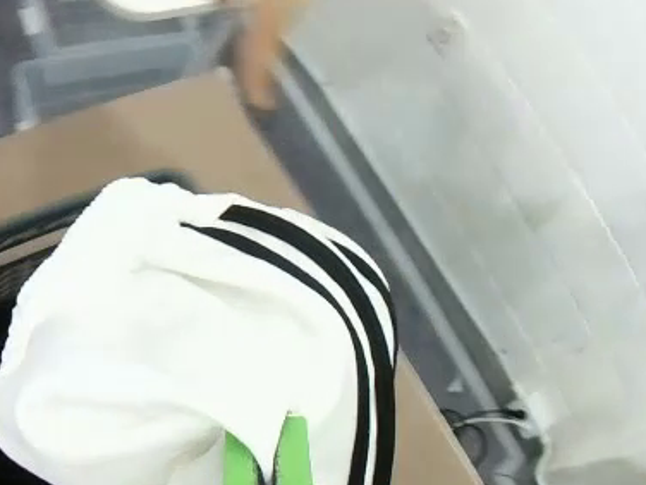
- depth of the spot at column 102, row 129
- Looks like 56.4 cm.
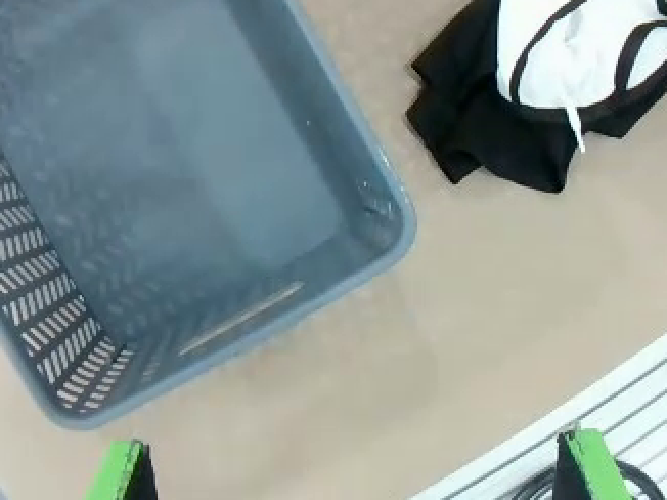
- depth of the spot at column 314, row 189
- Looks like 48.3 cm.
